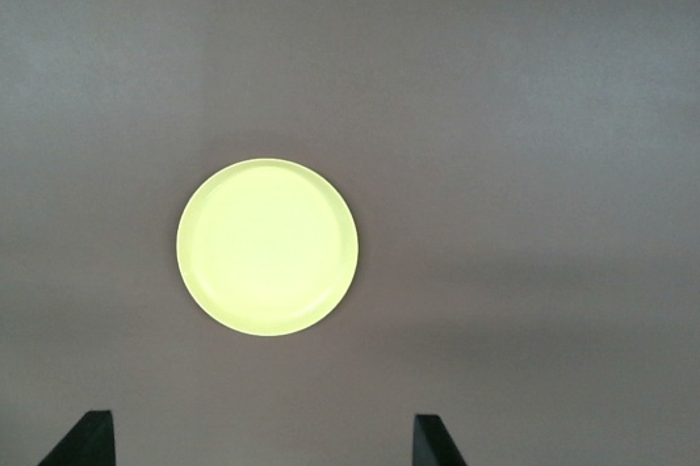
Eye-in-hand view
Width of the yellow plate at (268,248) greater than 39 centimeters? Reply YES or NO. NO
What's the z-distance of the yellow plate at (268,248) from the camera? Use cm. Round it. 53 centimeters
